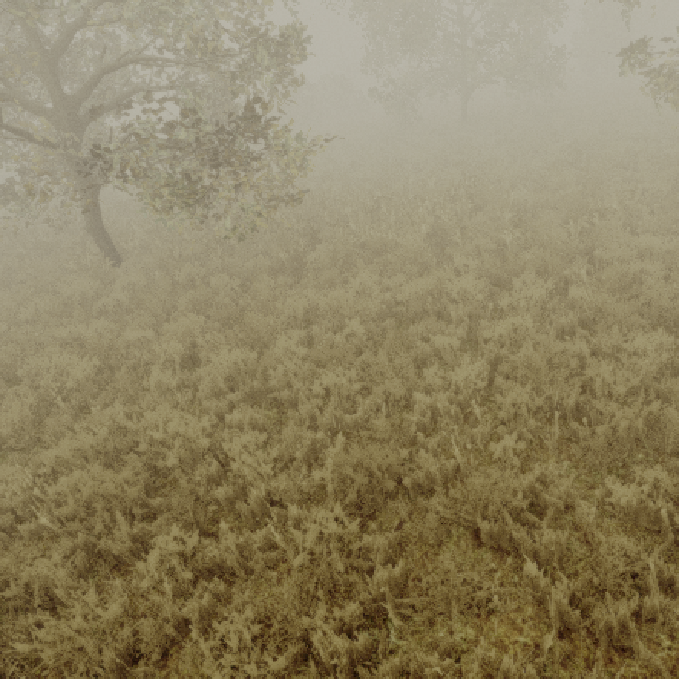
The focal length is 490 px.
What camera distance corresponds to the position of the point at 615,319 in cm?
569

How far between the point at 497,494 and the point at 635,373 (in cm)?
239

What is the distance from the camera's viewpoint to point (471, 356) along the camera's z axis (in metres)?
6.48

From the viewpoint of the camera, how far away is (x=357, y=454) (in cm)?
448

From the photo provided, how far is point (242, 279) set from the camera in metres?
10.3

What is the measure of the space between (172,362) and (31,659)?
3.85 metres

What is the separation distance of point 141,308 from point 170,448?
4014mm

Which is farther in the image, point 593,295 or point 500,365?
point 593,295

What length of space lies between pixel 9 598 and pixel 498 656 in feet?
13.2

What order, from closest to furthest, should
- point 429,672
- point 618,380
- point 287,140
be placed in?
point 429,672, point 618,380, point 287,140

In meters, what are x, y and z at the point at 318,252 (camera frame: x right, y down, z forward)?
(-0.39, -1.73, 9.59)

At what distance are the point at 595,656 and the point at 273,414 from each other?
412cm

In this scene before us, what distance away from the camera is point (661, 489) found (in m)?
3.67

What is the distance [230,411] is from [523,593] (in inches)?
160

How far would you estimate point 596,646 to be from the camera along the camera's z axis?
3.33m

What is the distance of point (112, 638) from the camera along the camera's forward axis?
13.1 ft

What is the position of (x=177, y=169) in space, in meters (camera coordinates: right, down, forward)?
(-3.08, -3.29, 9.55)

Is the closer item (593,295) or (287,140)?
(593,295)

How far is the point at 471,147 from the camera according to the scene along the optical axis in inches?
611

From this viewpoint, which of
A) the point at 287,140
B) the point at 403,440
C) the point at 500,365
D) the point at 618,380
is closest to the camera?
the point at 618,380

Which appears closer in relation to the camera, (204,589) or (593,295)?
(204,589)

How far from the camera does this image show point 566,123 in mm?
16069

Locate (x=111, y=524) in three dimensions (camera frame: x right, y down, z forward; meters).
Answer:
(-2.11, 1.71, 4.98)
